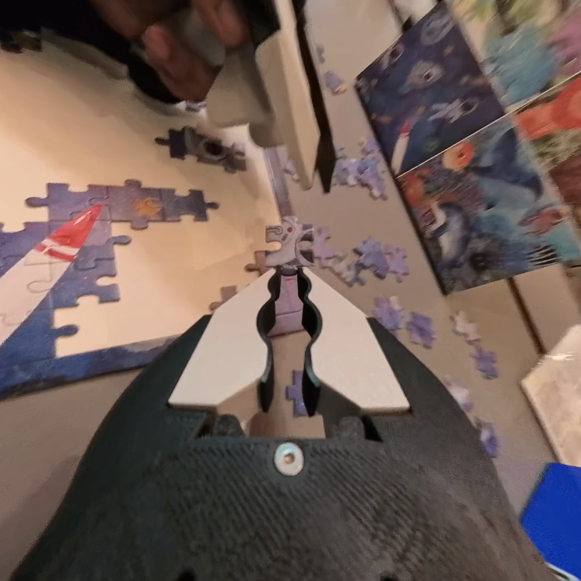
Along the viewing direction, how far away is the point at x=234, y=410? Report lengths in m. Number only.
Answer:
0.066
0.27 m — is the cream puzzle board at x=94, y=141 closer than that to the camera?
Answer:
Yes
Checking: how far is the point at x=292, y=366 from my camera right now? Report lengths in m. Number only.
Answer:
0.186
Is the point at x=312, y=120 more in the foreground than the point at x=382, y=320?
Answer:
Yes
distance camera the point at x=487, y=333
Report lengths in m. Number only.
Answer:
0.291
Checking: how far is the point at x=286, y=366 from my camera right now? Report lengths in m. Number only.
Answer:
0.184
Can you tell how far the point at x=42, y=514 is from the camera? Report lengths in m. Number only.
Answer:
0.117
